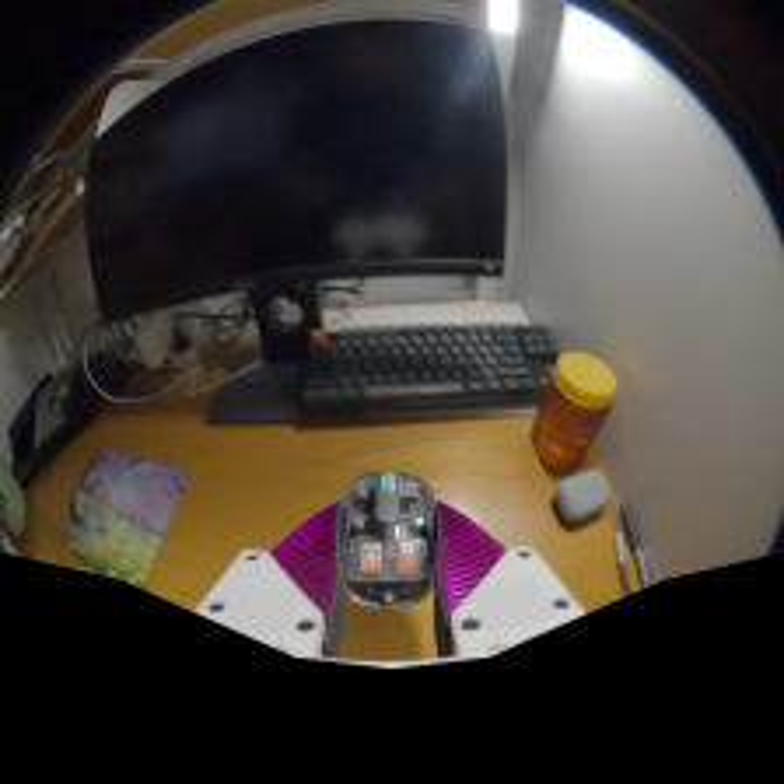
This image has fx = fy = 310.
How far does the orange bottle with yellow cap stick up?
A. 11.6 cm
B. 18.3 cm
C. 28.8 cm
A
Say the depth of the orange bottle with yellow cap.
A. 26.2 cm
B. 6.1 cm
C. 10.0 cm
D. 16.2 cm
A
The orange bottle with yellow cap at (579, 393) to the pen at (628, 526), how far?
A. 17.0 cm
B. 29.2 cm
A
